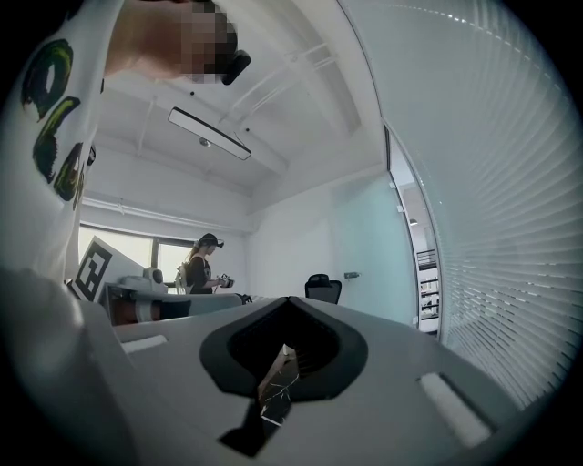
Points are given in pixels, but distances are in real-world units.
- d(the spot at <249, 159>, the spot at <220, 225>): 1.5 m
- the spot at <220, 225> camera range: 2.6 m
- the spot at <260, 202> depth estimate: 3.3 m
